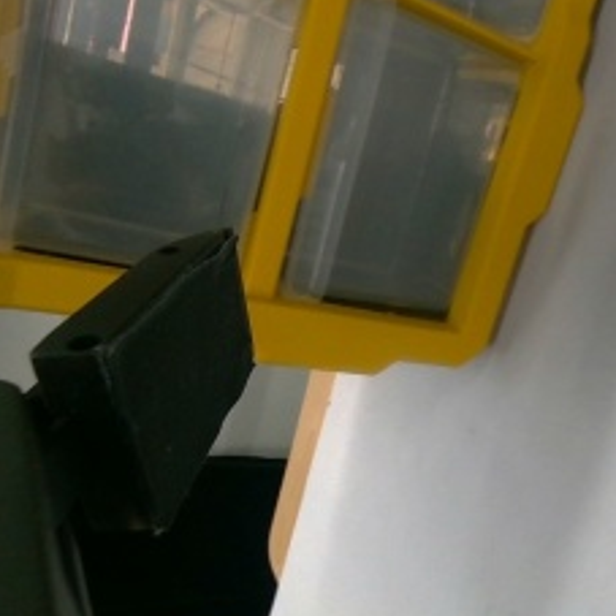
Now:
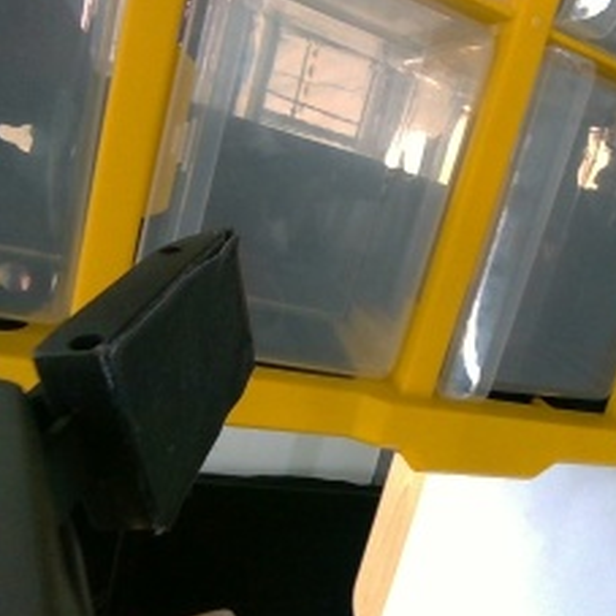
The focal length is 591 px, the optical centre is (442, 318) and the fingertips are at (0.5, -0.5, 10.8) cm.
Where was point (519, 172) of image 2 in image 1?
[338, 99]
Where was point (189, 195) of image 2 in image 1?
[20, 100]
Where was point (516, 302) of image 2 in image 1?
[343, 214]
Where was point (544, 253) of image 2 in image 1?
[366, 174]
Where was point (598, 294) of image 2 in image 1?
[428, 212]
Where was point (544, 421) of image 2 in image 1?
[382, 322]
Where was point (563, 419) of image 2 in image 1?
[401, 321]
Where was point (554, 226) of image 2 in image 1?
[375, 150]
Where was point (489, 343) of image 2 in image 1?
[323, 250]
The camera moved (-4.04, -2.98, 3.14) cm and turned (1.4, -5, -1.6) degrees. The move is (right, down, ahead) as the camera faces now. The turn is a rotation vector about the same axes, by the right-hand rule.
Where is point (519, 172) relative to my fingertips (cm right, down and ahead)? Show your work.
In image 1: (338, 99)
Lens distortion: small
Without the rotation = (338, 99) rotated by (-1.4, 5, 1.6) degrees = (397, 116)
Parallax in x = 397 - 519 = -122 px
Pixels from centre = 397 - 442 = -45 px
Depth = (focal length * move right - pixels from centre * move ahead) / parallax = (591 * (-4.04) - (-45) * 3.14) / (-122) = (-2387.64 - (-141.3)) / (-122) = -2246.34 / (-122) = 18.4 cm
Right of the camera = (x - centre x) * depth / focal length = (519 - 442) * 18.4 / 591 = 2.4 cm
Down from the camera = (y - centre y) * depth / focal length = (172 - 318) * 18.4 / 591 = -4.5 cm
Offset = (right, down, depth) - fingertips = (2.4, -4.5, 18.4) - (0.5, -0.5, 10.8) = (1.9, -4.0, 7.6) cm
Between the fingers? no
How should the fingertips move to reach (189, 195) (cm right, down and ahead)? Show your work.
In image 1: (20, 100)
Lens distortion: small
Without the rotation = (20, 100) rotated by (-1.4, 5, 1.6) degrees = (102, 117)
Parallax in x = 102 - 189 = -87 px
Pixels from centre = 102 - 442 = -340 px
Depth = (focal length * move right - pixels from centre * move ahead) / parallax = (591 * (-4.04) - (-340) * 3.14) / (-87) = (-2387.64 - (-1067.6)) / (-87) = -1320.04 / (-87) = 15.2 cm
Right of the camera = (x - centre x) * depth / focal length = (189 - 442) * 15.2 / 591 = -6.5 cm
Down from the camera = (y - centre y) * depth / focal length = (195 - 318) * 15.2 / 591 = -3.2 cm
Offset = (right, down, depth) - fingertips = (-6.5, -3.2, 15.2) - (0.5, -0.5, 10.8) = (-7.0, -2.7, 4.4) cm
Between the fingers? no
